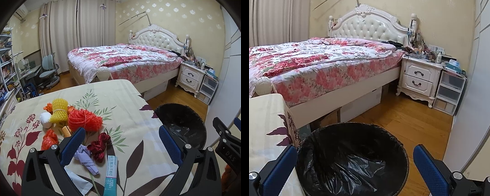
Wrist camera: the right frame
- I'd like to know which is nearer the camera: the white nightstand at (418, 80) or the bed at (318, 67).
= bed
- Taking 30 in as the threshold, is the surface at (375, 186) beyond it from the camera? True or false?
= False.
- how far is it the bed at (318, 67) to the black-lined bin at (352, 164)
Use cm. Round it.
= 65
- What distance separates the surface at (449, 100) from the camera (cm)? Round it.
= 160
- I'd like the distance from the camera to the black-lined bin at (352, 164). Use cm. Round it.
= 39
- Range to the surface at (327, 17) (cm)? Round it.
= 276
